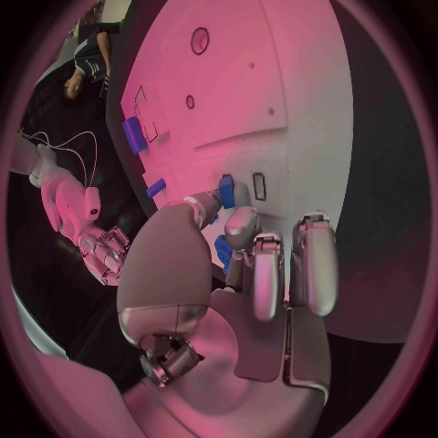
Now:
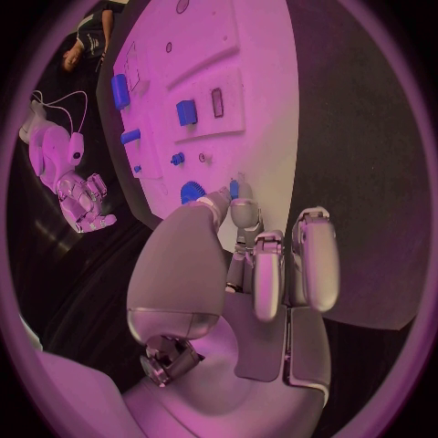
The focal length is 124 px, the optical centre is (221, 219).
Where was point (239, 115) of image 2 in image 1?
[283, 204]
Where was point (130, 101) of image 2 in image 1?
[148, 147]
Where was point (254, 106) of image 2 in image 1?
[298, 194]
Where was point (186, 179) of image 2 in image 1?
[221, 232]
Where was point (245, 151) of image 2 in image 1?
[285, 229]
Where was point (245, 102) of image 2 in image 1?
[289, 189]
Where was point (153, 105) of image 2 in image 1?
[177, 159]
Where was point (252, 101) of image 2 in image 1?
[296, 190]
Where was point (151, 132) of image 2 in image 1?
[177, 184]
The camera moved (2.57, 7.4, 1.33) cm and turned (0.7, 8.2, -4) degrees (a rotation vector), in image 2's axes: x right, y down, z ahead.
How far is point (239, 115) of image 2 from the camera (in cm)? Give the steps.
Match in image 1: (283, 204)
Lens distortion: too large to triangulate
Depth by eye ≈ 10.3 cm
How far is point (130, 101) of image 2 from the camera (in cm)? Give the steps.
Match in image 1: (148, 147)
Lens distortion: too large to triangulate
Depth by eye ≈ 17.7 cm
